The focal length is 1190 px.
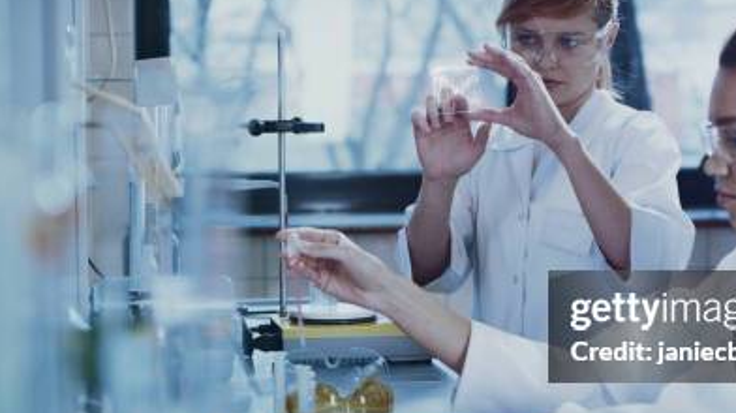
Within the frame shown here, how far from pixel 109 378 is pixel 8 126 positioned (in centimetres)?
27

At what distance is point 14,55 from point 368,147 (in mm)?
717

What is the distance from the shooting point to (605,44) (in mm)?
1781

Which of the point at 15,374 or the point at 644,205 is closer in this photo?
the point at 15,374

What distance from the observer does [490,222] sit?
176 cm

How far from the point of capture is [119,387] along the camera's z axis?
1231mm

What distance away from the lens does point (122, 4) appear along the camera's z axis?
1.79 metres

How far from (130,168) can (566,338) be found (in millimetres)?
663

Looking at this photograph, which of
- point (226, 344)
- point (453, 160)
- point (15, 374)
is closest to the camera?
point (15, 374)

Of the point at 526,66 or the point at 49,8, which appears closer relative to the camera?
the point at 49,8

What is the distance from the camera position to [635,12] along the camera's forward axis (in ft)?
6.12

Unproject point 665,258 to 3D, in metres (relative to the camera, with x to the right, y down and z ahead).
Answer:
(0.43, 0.07, 1.69)

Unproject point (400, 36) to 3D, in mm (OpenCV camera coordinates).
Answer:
(50, -258, 1815)

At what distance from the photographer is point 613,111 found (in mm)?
1723

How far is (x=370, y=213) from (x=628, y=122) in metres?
0.40

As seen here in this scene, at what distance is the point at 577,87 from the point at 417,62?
0.80 feet

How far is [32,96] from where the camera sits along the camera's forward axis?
120 cm

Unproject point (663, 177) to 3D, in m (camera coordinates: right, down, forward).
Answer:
(0.43, -0.04, 1.72)

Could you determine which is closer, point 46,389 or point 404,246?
point 46,389

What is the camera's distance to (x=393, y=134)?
1.78m

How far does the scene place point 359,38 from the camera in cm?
183

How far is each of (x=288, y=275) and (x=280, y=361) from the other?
0.39 feet

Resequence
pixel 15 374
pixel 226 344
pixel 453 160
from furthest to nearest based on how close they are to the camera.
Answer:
pixel 453 160 → pixel 226 344 → pixel 15 374
